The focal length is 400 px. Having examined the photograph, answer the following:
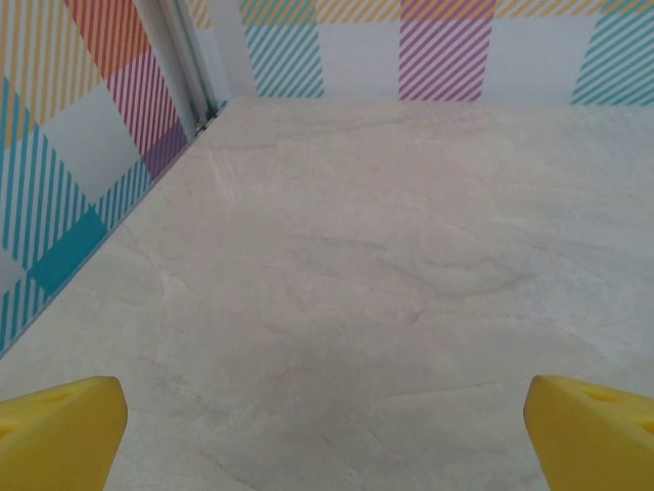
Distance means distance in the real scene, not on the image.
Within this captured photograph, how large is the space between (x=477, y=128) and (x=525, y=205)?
11.8 cm

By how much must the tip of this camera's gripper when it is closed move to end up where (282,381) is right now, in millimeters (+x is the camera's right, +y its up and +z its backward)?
(-23, -41, -136)

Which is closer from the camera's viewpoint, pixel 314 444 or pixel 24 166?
pixel 314 444

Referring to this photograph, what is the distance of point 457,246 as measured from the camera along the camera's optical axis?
11.20 inches

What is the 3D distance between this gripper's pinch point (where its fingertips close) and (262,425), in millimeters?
137

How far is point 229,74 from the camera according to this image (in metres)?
0.492

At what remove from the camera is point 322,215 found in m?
0.325

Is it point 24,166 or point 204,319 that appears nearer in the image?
point 204,319

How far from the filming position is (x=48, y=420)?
6.9cm

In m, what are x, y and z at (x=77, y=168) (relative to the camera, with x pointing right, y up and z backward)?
(-0.229, 0.074, -0.373)

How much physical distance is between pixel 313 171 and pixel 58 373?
0.813ft

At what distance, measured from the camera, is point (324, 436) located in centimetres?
20.4

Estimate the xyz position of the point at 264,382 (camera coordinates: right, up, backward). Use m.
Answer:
(-0.033, -0.077, -0.229)

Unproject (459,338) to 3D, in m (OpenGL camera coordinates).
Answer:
(0.081, -0.053, -0.234)

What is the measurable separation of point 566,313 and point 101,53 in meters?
0.449

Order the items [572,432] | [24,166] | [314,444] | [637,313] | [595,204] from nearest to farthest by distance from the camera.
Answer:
[572,432] → [314,444] → [637,313] → [595,204] → [24,166]

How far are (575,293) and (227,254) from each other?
0.780ft

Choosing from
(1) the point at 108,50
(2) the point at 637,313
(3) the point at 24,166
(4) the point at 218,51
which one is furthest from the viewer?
(4) the point at 218,51

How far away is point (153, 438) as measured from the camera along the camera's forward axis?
213 mm

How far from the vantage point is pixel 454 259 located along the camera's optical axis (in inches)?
10.88

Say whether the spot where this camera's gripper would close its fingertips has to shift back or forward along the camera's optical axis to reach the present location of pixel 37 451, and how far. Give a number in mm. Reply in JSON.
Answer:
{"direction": "back", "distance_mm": 26}

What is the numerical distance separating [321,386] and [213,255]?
13.8 centimetres

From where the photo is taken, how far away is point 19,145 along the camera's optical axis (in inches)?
12.62

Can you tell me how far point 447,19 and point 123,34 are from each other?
326 mm

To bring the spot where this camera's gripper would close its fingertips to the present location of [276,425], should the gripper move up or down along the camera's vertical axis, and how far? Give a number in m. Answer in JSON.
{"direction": "down", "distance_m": 0.059}

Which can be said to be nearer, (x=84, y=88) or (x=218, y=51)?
(x=84, y=88)

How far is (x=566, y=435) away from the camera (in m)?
0.078
